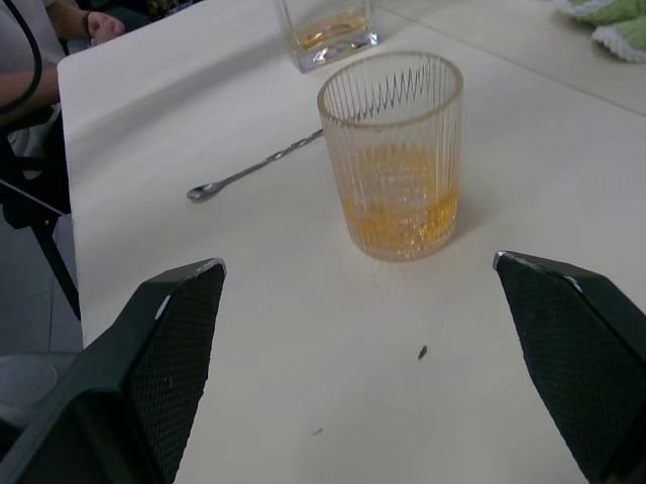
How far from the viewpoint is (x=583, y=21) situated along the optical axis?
358 millimetres

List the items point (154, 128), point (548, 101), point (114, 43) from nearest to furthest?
point (548, 101) → point (154, 128) → point (114, 43)

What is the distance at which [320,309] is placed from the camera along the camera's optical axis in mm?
222

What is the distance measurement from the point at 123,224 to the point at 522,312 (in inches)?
11.56

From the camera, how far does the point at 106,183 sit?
34.6 cm

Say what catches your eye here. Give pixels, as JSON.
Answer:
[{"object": "glass", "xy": [393, 157]}]

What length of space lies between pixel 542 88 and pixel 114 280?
0.35 metres

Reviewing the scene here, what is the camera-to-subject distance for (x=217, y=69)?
17.74 inches

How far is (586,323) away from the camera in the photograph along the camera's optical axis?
0.07 m

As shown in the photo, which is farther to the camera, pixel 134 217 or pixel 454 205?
pixel 134 217

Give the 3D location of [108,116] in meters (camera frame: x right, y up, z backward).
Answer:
(-0.236, 0.134, -0.431)

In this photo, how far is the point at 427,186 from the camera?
0.19 meters

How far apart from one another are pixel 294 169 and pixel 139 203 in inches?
5.05

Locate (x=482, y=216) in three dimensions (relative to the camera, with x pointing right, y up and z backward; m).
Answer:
(0.097, 0.014, -0.241)

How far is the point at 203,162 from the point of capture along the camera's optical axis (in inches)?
13.24

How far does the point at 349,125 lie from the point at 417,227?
0.232ft

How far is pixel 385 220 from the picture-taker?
20.9cm

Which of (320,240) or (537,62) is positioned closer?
(320,240)
